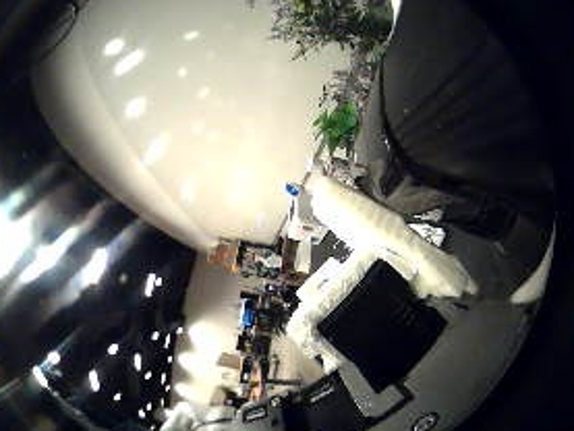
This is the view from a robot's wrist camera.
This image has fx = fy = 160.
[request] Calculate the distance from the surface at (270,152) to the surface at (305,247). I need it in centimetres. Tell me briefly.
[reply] They're about 97.9 cm apart.
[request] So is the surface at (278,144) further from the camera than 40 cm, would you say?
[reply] Yes
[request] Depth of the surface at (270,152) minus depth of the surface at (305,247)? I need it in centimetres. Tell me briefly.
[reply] Estimated -69.6 cm.
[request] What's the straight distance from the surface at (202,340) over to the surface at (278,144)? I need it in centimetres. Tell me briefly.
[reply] I'd say 697.3 cm.
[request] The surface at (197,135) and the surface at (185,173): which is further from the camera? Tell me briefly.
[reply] It would be the surface at (185,173).
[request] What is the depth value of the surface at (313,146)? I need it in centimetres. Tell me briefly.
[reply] The camera is 71.9 cm from the surface at (313,146).
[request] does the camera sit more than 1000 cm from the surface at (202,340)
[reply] No
